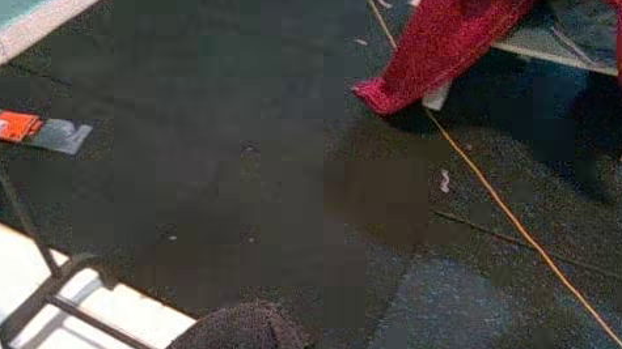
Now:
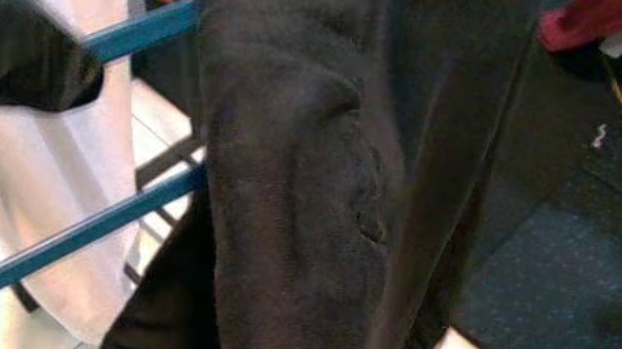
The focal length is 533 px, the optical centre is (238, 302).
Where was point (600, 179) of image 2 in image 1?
[457, 221]
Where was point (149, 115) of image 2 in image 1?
[12, 254]
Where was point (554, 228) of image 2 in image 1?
[430, 277]
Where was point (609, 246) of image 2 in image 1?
[483, 282]
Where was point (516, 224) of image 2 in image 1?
[395, 281]
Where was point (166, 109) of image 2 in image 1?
[29, 244]
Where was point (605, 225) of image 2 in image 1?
[474, 263]
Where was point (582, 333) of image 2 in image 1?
out of view
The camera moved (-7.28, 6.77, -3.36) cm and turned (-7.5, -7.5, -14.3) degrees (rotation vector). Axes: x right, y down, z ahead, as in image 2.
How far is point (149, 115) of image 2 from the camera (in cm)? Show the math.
Match in image 1: (12, 254)
Lens distortion: small
Without the rotation = (12, 254) rotated by (7.5, 7.5, 14.3) degrees = (112, 141)
Disparity in x = 112 − 149 = -37 px
Pixels from centre = 112 − 238 = -126 px
Depth = (focal length × move right − pixels from centre × move ahead) ÷ disparity = (533 × (-7.28) − (-126) × (-3.36)) ÷ (-37) = (-3880.24 − 423.36) ÷ (-37) = -4303.6 ÷ (-37) = 116.3 cm
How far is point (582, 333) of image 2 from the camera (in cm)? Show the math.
Match in image 1: out of view, so can't triangulate
Depth ≈ 84.0 cm
